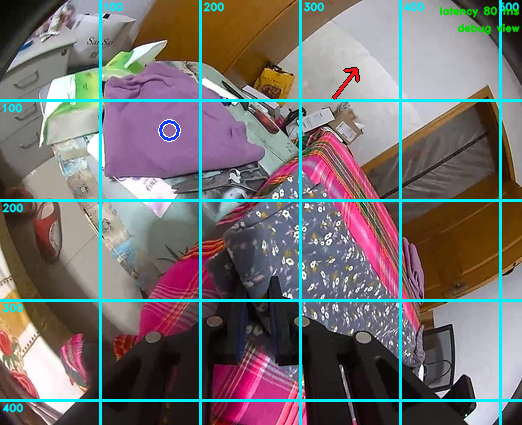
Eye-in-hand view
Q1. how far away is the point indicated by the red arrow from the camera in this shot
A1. 868 mm

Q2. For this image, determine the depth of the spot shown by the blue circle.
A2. 253 mm

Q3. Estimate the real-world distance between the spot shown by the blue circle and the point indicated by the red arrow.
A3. 1319 mm

